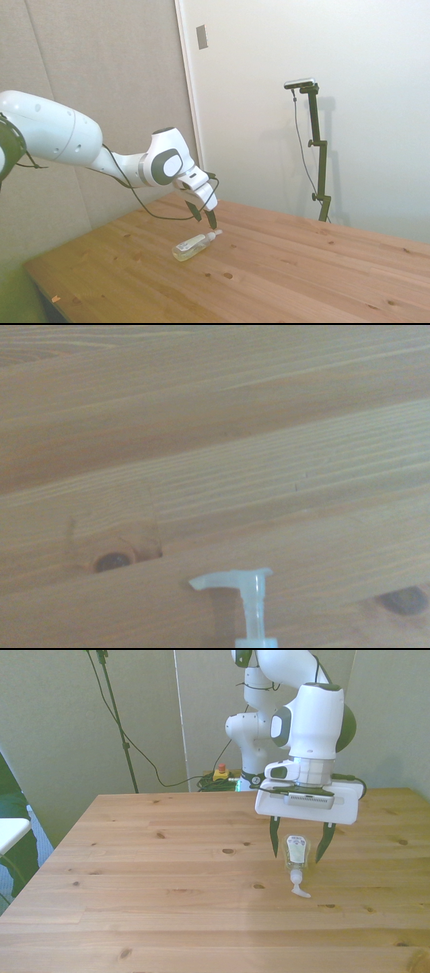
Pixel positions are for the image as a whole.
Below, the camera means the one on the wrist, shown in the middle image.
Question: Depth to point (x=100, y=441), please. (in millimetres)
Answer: 250 millimetres

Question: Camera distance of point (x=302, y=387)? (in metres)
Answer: 0.267 metres

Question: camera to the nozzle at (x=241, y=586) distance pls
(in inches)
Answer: 8.3 inches

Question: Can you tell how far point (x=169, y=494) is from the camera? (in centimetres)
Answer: 24.0 centimetres

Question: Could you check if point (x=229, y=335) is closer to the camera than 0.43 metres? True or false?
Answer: True

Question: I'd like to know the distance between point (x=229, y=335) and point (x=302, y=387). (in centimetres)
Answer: 6.2 centimetres

